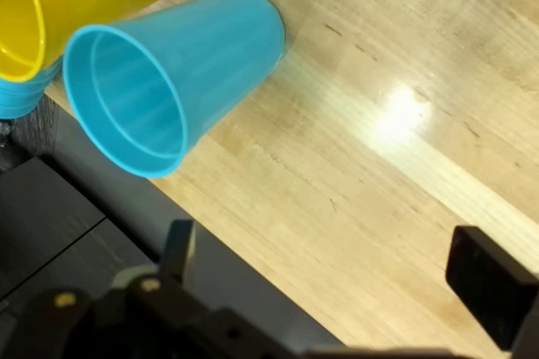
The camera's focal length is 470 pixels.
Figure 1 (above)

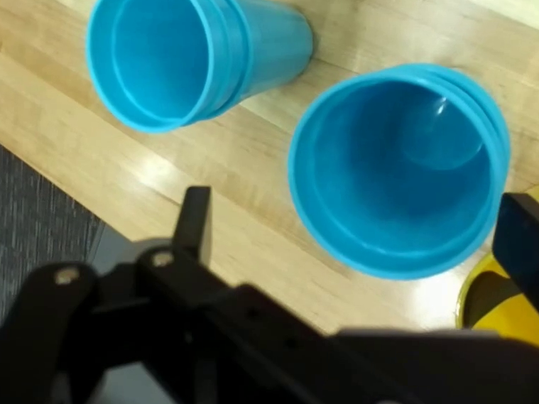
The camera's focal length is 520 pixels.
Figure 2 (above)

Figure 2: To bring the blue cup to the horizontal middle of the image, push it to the left.
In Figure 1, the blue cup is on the left.
